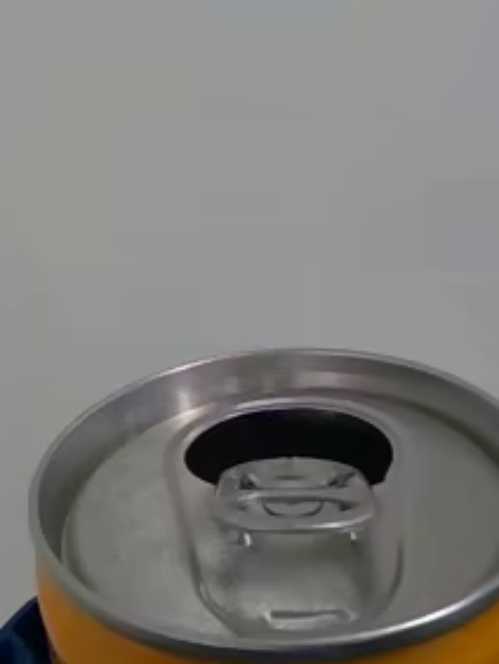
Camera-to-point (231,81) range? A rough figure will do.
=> around 43 cm
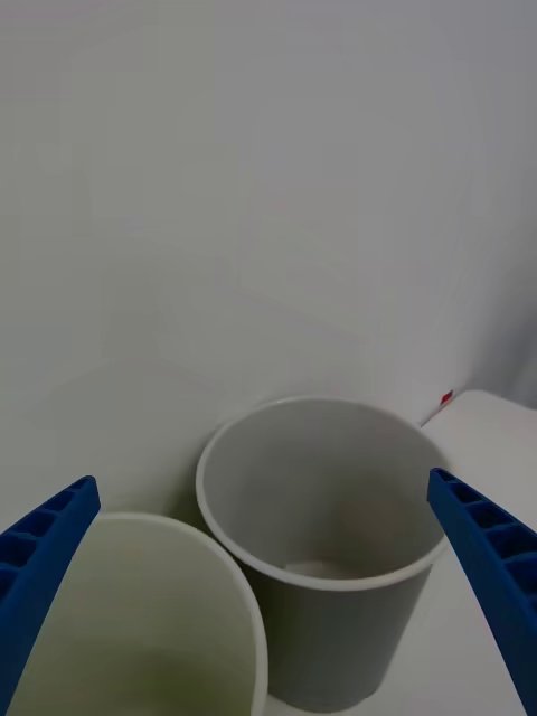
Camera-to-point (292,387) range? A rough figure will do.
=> around 46 cm
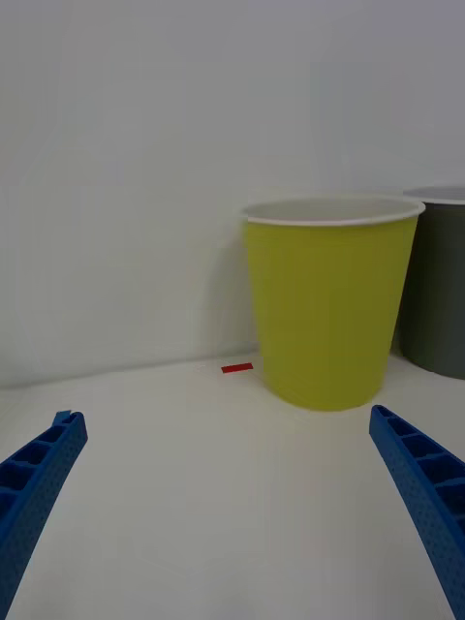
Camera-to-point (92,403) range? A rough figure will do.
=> around 51 cm
